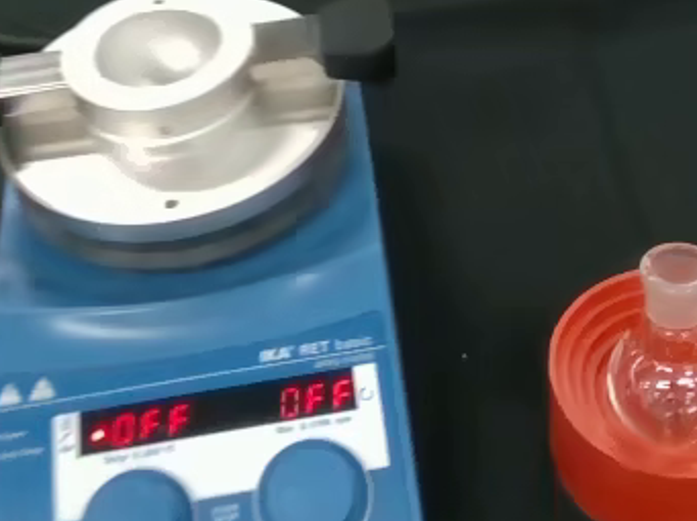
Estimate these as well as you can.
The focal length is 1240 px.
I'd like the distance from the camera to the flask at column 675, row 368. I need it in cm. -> about 44.9 centimeters
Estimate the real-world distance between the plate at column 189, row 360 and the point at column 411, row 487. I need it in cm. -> about 9.8 centimeters
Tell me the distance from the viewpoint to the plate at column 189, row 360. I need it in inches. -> about 19.0 inches
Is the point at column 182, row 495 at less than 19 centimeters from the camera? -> no
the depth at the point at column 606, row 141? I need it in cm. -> about 60.7 centimeters
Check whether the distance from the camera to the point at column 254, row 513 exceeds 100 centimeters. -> no
